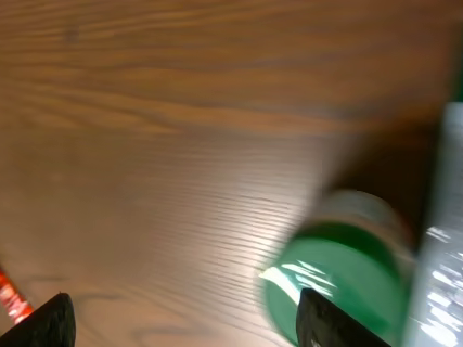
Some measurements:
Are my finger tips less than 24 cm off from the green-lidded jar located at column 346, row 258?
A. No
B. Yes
B
